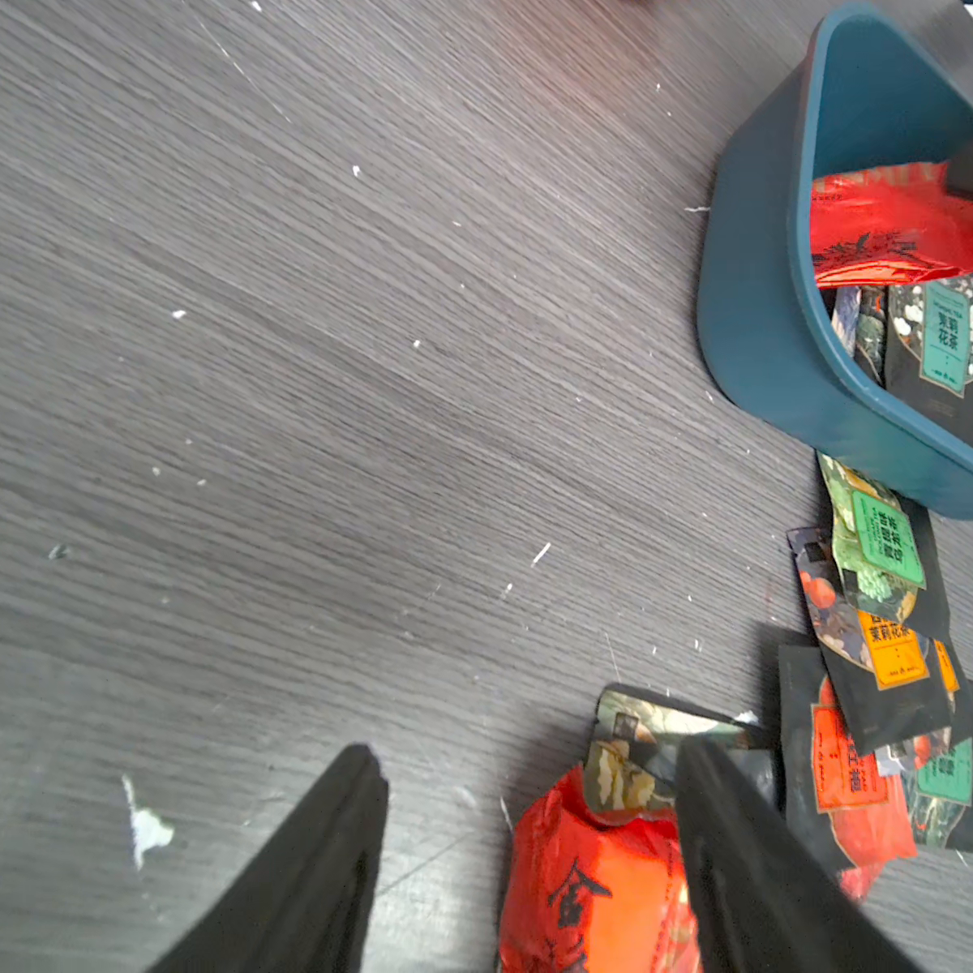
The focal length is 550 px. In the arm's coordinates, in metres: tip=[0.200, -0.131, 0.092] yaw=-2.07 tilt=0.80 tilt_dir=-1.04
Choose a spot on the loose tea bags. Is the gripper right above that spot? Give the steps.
Loose tea bags: at (883, 675)
Spot straight below the gripper: (393, 699)
Gap right in the image ≈ 0.206 m
Gap up in the image ≈ -0.005 m, ignoring height (the point only appears above the landing spot because of the viewpoint)
Image right, in the arm's axes = (cos(yaw), sin(yaw)) = (cos(-2.07), sin(-2.07)) = (-0.479, -0.878)
Image up, in the arm's axes = (-sin(yaw), cos(yaw)) = (0.878, -0.479)
Move = gap right × image right + gap up × image up = 0.206 × (-0.479, -0.878) + (-0.005) × (0.878, -0.479) = (-0.103, -0.178) m
New position = tip + move = (0.200, -0.131) + (-0.103, -0.178) = (0.097, -0.309) m
Distance to move = √((-0.103)² + (-0.178)²) = 0.206 m
Lined up (within 0.02 m)? 0.206 ≥ 0.02, so no
